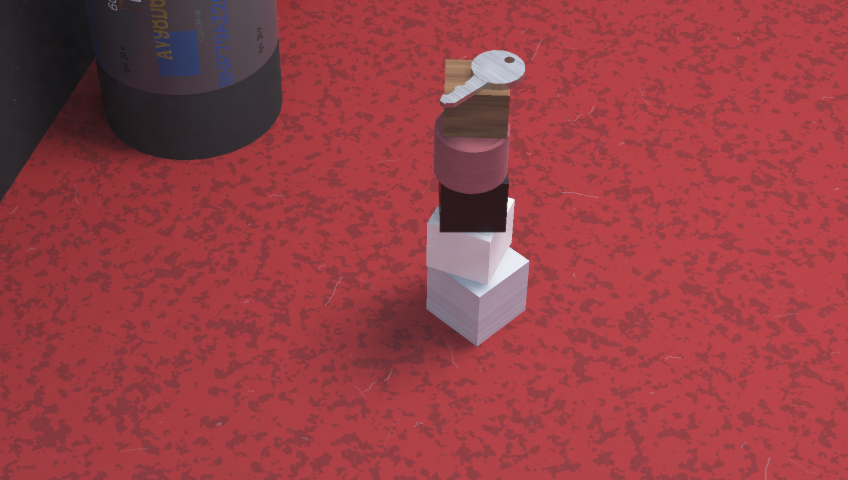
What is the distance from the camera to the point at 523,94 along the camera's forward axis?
0.777m

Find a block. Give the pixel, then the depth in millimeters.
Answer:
(475, 109), 578 millimeters

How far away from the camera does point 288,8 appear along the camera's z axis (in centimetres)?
82.6

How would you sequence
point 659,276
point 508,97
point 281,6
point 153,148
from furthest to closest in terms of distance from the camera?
point 281,6 > point 153,148 > point 659,276 > point 508,97

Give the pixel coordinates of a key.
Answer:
(488, 76)

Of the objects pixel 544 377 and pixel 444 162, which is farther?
pixel 544 377

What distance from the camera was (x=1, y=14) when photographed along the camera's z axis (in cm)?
68.3

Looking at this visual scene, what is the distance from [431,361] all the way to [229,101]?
165 millimetres

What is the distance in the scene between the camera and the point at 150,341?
2.152 ft

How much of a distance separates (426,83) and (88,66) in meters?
0.172

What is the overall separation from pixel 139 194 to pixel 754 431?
0.981 ft

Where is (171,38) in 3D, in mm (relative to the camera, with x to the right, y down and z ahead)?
(-112, -89, 687)

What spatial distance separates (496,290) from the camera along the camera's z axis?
64.3 cm

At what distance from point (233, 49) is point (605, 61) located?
0.202m

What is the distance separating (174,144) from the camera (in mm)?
732

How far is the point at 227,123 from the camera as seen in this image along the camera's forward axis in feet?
2.394

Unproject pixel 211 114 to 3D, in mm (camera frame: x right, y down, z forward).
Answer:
(-99, -58, 722)

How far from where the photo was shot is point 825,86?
784 mm

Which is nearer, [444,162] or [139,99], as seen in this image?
[444,162]
